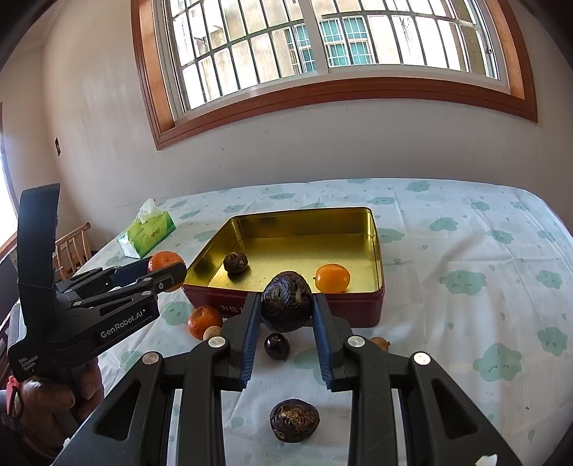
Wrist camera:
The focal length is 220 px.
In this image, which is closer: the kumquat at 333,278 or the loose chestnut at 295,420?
loose chestnut
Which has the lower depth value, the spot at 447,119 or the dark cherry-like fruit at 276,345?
dark cherry-like fruit at 276,345
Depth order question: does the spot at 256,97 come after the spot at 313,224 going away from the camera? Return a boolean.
True
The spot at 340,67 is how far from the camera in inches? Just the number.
23.3
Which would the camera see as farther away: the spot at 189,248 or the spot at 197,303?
spot at 189,248
